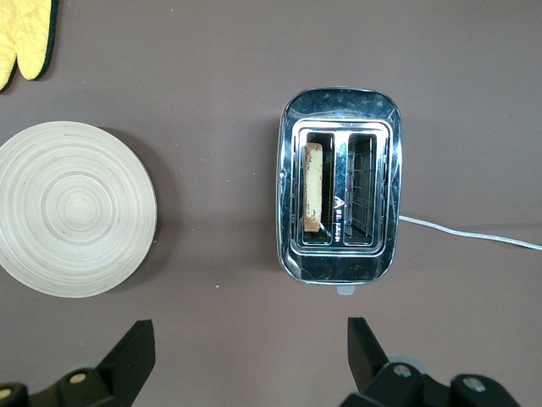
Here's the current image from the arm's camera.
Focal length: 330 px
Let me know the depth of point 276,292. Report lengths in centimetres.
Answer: 60.6
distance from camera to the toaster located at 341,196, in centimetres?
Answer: 40.9
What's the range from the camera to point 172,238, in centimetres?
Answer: 60.0
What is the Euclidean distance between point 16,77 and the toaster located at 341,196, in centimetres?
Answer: 60.3
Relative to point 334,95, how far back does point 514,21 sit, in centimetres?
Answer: 16.0
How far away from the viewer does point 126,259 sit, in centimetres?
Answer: 57.2
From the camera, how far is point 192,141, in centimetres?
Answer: 58.2
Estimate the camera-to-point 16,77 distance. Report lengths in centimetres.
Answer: 57.4
